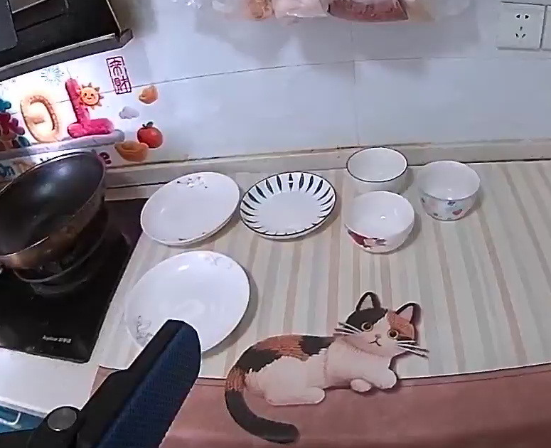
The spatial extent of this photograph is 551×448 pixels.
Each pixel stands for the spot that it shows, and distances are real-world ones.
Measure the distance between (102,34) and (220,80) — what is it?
0.251 meters

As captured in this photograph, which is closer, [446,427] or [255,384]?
[446,427]

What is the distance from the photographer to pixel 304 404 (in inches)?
21.35

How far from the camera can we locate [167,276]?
74.4 centimetres

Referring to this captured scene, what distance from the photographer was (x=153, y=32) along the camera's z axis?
759 millimetres

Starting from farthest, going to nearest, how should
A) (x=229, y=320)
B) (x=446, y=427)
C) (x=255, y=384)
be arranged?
1. (x=229, y=320)
2. (x=255, y=384)
3. (x=446, y=427)

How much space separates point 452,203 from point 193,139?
542mm

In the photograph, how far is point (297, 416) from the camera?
0.533 meters

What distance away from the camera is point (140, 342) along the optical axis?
64.0cm

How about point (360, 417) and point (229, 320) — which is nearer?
point (360, 417)

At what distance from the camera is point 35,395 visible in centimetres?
61.4

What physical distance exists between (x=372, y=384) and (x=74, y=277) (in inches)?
22.12

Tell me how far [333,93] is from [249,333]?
1.519ft

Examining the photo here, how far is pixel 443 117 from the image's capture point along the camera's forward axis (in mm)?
798

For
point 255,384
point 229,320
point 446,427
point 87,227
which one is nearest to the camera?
point 446,427

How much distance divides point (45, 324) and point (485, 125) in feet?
3.091

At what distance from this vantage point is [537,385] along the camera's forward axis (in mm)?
474

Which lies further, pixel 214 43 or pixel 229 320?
pixel 214 43

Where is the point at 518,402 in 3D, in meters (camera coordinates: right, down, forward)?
(0.296, 0.237, 0.466)

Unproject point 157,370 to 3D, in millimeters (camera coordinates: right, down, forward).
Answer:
(-29, 34, 98)

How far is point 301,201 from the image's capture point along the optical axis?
0.841 metres

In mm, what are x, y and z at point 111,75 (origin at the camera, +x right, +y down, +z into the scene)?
(-354, -293, 830)

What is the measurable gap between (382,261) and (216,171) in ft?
1.415
